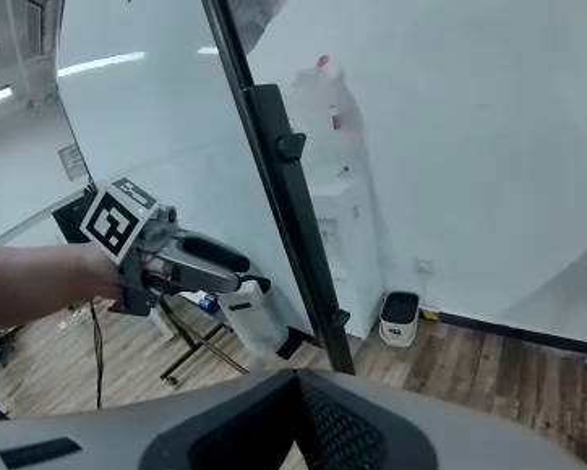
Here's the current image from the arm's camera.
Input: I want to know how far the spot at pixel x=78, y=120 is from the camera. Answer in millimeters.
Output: 688 millimeters
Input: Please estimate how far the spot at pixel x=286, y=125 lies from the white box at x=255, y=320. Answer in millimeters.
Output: 247 millimeters
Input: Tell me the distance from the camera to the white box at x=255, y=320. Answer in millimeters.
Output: 322 millimeters
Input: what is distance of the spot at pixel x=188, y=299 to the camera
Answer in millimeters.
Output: 538 millimeters
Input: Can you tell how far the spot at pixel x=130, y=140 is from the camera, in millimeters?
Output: 429 millimeters
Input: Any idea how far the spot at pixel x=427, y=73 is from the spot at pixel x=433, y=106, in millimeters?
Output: 123 millimeters
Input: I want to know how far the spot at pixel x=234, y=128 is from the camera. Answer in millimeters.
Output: 237 millimeters
